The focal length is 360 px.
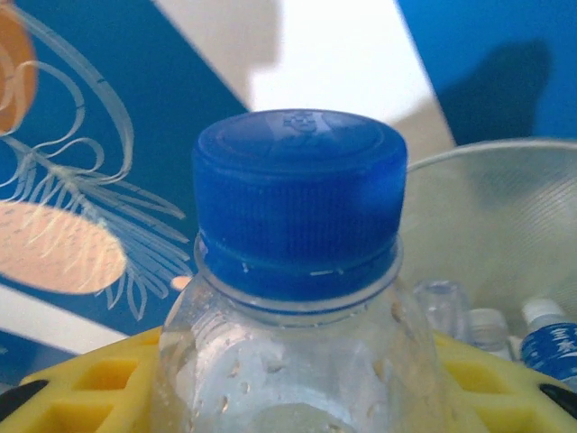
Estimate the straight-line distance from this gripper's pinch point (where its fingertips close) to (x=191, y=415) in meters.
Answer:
0.037

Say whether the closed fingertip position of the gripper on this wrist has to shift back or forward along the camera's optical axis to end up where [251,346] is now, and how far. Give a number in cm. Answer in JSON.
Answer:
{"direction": "back", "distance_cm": 2.6}

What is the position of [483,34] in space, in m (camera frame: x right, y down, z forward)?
(0.133, -0.123, 0.237)

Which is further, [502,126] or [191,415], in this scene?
[502,126]

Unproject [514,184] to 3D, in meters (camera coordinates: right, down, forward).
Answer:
(0.154, -0.022, 0.238)

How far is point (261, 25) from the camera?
0.230 m

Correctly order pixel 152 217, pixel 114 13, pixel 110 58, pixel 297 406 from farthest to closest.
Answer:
pixel 152 217, pixel 110 58, pixel 114 13, pixel 297 406

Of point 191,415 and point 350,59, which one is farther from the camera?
point 350,59

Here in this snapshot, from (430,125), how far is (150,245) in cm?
31.1

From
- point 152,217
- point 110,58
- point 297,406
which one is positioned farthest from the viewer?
point 152,217

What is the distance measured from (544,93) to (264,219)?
30.3 cm

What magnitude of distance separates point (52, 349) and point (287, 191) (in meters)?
0.699

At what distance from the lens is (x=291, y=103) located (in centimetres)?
27.2

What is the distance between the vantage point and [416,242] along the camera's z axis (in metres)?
0.296

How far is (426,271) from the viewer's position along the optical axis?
31.8cm

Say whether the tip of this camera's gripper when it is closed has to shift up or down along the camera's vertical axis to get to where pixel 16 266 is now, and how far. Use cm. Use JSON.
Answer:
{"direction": "down", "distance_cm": 2.6}

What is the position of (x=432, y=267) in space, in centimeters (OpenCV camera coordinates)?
(13.0, 4.5, 31.5)

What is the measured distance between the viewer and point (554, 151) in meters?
0.205

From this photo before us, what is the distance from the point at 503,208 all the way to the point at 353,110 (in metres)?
0.133

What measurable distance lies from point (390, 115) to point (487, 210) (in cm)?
10.3

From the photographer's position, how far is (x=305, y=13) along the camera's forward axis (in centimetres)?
22.6

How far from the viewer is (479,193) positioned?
256 millimetres

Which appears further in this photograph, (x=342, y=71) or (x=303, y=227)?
(x=342, y=71)

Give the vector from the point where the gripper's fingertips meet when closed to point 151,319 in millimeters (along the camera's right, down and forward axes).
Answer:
(-203, 120, 431)

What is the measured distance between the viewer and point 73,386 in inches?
2.43

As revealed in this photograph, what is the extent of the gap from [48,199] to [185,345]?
1.122 ft

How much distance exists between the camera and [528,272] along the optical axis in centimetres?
29.7
